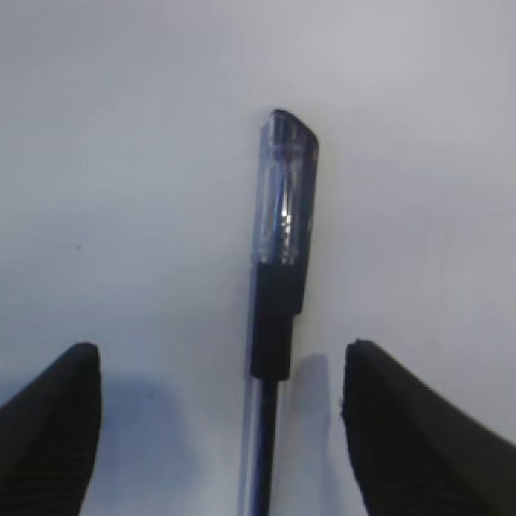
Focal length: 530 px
The along-axis distance from the fingertips to the pen at column 275, row 323 works out to 1.7 centimetres.
To line the gripper up with the pen at column 275, row 323, it should move 1.4 centimetres right and 0.5 centimetres up.
